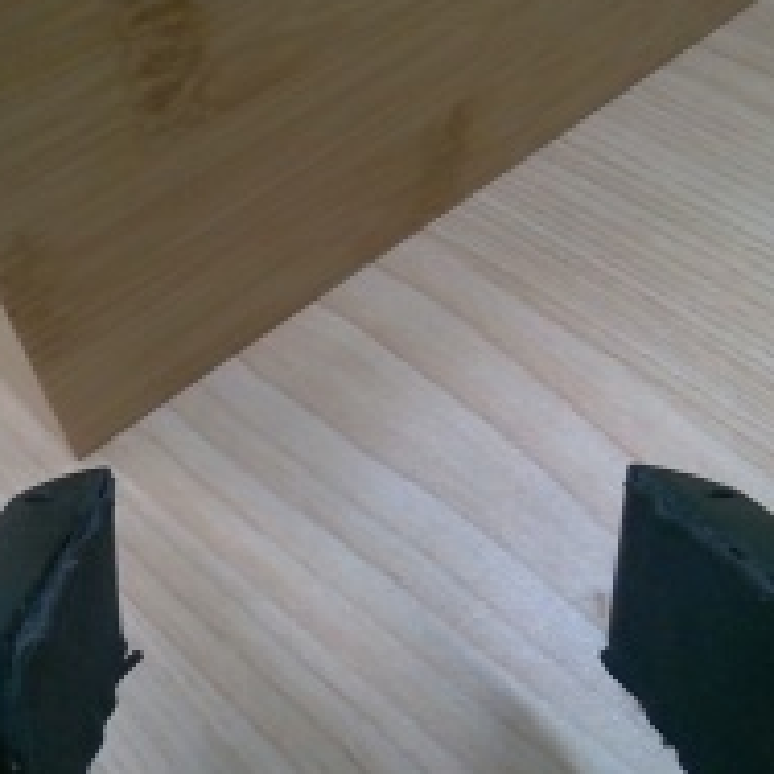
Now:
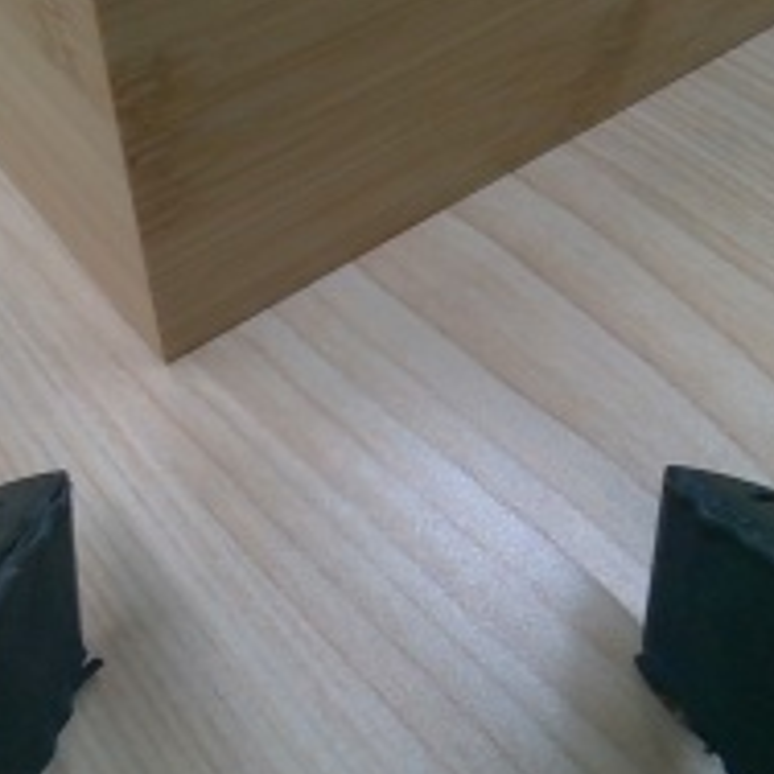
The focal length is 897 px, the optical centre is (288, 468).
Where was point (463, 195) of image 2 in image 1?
[329, 288]
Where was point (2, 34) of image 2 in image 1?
out of view
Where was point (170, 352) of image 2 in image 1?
[80, 450]
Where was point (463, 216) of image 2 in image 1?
[330, 305]
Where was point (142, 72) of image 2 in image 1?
[8, 249]
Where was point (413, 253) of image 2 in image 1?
[287, 343]
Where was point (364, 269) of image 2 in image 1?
[245, 362]
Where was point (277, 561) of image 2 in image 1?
[173, 622]
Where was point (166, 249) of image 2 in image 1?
[58, 372]
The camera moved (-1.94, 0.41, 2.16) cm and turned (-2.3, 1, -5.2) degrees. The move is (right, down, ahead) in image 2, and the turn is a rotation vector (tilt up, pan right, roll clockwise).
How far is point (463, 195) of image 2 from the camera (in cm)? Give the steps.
In image 1: (329, 288)
Lens distortion: small
Corrected for the turn = (329, 288) rotated by (2.3, -1, 5.2) degrees = (332, 254)
Parallax in x = 332 - 463 = -131 px
Pixels from centre = 332 - 288 = 44 px
Depth = (focal length × move right - pixels from centre × move ahead) / parallax = (897 × (-1.94) - 44 × 2.16) / (-131) = (-1740.18 - 95.04) / (-131) = -1835.22 / (-131) = 14.0 cm
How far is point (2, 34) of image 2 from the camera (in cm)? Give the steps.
In image 1: out of view, so can't triangulate
Depth by eye ≈ 10.6 cm
